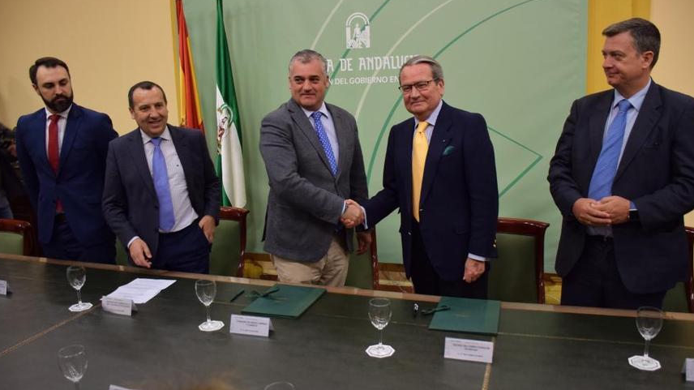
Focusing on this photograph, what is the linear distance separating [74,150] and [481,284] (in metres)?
2.19

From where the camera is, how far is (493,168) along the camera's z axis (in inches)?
87.9

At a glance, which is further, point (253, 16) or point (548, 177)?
point (253, 16)

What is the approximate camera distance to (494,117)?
3656mm

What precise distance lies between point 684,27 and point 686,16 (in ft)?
0.20

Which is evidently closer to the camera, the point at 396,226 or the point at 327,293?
the point at 327,293

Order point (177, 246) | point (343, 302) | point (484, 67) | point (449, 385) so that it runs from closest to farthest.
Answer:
point (449, 385)
point (343, 302)
point (177, 246)
point (484, 67)

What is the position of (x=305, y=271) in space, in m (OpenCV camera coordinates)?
(-0.19, 0.35, 2.49)

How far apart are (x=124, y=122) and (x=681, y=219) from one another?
4.32 m

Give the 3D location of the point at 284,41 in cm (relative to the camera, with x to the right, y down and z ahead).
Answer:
(-47, -115, 406)

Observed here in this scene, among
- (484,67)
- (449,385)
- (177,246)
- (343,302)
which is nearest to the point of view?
(449,385)

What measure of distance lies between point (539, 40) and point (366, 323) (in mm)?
2507

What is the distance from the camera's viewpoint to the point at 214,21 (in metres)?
4.20

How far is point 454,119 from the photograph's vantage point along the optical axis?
2240 millimetres

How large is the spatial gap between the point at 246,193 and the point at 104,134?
4.92ft

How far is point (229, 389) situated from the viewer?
764 millimetres

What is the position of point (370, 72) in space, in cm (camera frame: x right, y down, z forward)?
(17, -88, 388)

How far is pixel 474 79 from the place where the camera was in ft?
12.0

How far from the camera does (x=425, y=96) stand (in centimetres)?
220

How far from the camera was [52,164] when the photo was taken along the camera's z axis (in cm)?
290

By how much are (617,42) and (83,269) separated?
7.16 feet

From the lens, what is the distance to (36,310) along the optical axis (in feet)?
6.48
